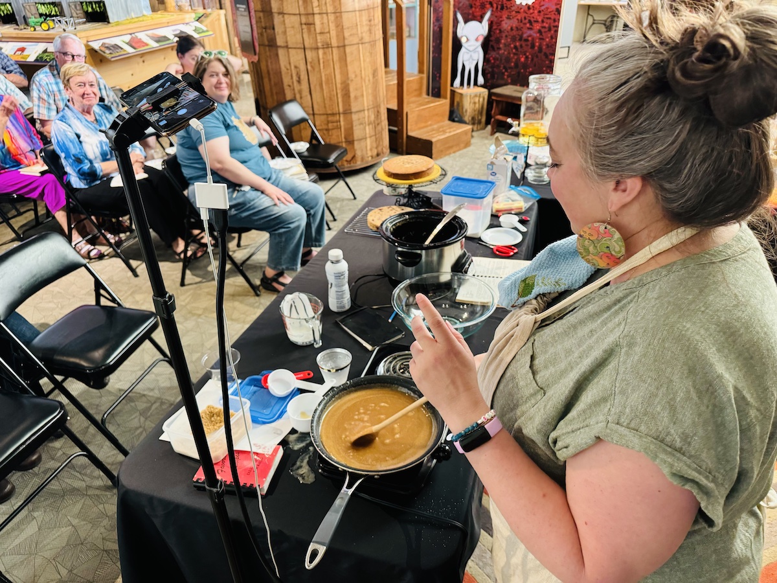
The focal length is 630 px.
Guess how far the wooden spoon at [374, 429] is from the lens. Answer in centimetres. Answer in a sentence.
The wooden spoon at [374, 429] appears at a camera distance of 126.1 centimetres.
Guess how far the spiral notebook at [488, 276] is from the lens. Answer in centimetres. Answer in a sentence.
The spiral notebook at [488, 276] appears at a camera distance of 186.0 centimetres.
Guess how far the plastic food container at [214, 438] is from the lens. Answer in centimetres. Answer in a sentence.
The plastic food container at [214, 438] appears at a camera distance of 130.9 centimetres.
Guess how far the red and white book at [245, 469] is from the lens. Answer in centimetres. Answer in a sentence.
The red and white book at [245, 469] appears at a camera distance of 129.6 centimetres.
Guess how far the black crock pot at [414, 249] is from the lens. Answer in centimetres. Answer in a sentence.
The black crock pot at [414, 249] appears at a camera distance of 170.1 centimetres.
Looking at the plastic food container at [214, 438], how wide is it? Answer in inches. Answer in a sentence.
Edge to edge, the plastic food container at [214, 438] spans 6.9 inches.
